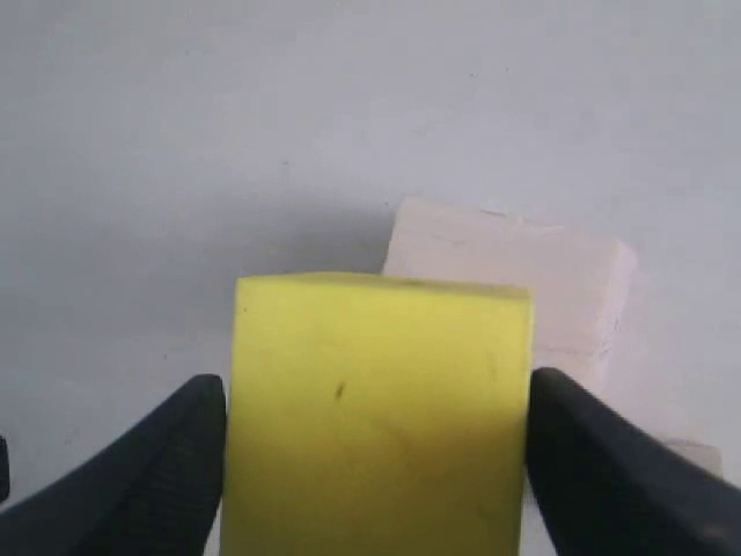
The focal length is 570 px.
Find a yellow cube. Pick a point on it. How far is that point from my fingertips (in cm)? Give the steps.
Where the fingertips would meet: pixel (376, 415), depth ≈ 12.0 cm
Yellow cube: pixel (379, 393), depth ≈ 10.1 cm
Forward = object depth - fingertip depth = 10.1 - 12.0 = -1.9 cm
Right of the fingertips ≈ 0.0 cm
Down from the fingertips ≈ -0.9 cm
Distance = √(forward² + right² + down²) = √((-1.9)² + 0.0² + (-0.9)²) = 2.1 cm
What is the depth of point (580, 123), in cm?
26.5
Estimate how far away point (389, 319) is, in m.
0.103
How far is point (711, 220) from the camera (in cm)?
23.7
